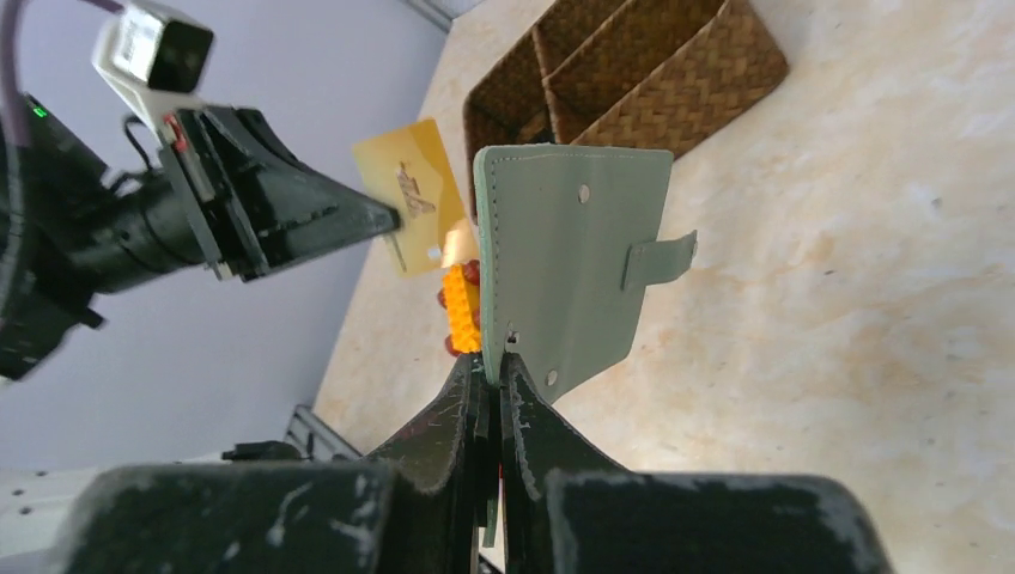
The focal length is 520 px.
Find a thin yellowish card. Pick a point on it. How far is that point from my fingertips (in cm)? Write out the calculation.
Where the fingertips would meet: at (493, 362), depth ≈ 14.9 cm
Thin yellowish card: at (403, 164), depth ≈ 30.2 cm
Ahead = object depth − fingertip depth = 30.2 − 14.9 = 15.3 cm
Right of the fingertips ≈ -5.7 cm
Down from the fingertips ≈ -9.4 cm
Total distance = √(ahead² + right² + down²) = √(15.3² + (-5.7)² + (-9.4)²) = 18.8 cm
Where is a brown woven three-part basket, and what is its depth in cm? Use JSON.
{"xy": [618, 53], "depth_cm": 43.1}
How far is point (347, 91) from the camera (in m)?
0.854
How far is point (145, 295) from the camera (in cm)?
71.0
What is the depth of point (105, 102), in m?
0.665
